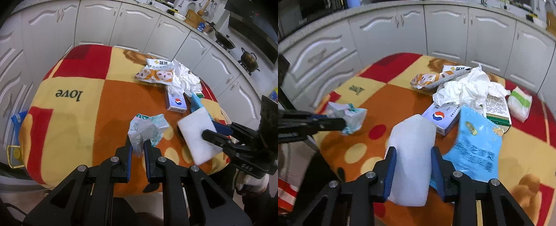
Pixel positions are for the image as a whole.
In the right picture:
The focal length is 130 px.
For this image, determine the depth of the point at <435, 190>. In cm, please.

approximately 13.4 cm

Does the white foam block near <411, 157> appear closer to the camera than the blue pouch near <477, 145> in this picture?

yes

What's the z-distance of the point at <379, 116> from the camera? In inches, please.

approximately 8.9 in

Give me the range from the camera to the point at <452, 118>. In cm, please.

approximately 18.1 cm

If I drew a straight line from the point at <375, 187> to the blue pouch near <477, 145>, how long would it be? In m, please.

approximately 0.124 m

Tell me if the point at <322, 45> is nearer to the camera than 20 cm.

no

